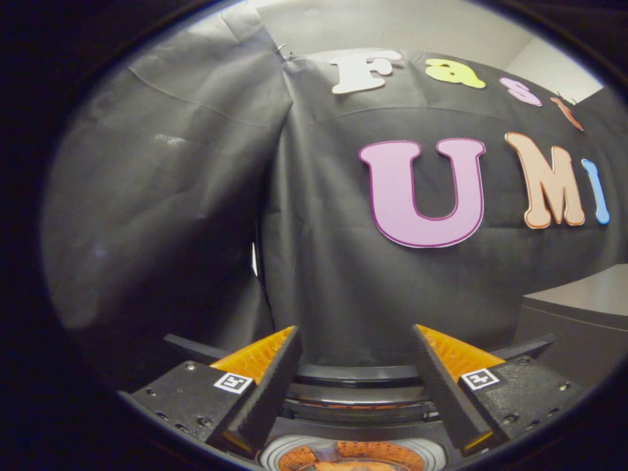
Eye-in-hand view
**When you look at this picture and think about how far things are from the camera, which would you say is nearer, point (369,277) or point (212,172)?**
point (212,172)

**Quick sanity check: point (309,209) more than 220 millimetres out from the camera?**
yes

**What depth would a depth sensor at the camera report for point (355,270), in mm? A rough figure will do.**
389 millimetres

